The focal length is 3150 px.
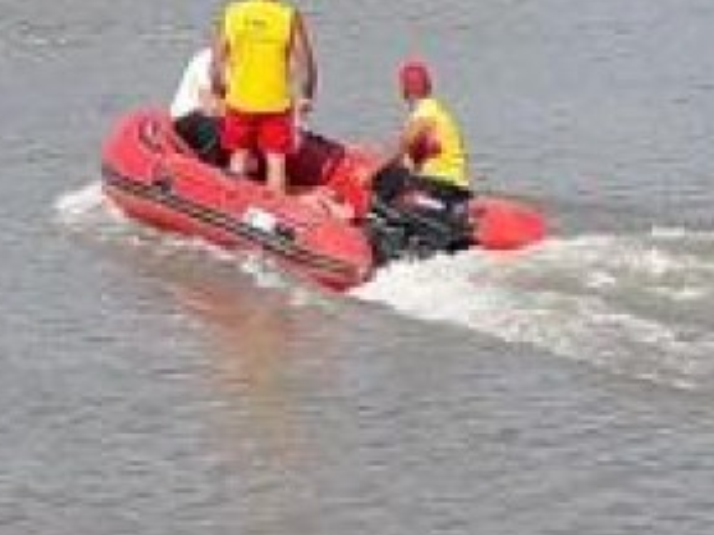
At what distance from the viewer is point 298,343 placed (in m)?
17.6

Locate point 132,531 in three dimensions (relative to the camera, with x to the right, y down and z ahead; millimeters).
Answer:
(-1012, 1191, 14215)

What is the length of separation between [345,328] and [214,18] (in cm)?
1398

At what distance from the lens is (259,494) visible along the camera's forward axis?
14.8 m

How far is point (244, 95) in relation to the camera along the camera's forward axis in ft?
65.4

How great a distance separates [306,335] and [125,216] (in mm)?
3522

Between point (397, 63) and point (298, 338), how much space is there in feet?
35.1

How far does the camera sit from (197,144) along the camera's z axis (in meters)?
21.0

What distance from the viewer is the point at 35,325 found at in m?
18.2

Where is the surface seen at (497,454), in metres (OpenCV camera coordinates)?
(0.68, 0.91, 15.25)

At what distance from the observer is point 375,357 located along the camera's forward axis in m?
17.1

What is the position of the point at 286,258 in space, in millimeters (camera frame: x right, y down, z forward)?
(-426, -52, 18985)

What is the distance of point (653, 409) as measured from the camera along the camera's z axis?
51.3 ft

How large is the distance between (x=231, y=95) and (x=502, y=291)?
3035 millimetres

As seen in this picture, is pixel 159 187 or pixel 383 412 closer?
pixel 383 412

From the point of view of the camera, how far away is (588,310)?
17270mm

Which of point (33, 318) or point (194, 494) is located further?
point (33, 318)

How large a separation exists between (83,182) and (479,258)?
507 cm

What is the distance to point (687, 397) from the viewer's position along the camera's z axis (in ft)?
51.7

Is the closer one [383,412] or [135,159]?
[383,412]

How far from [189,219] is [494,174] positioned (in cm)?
319
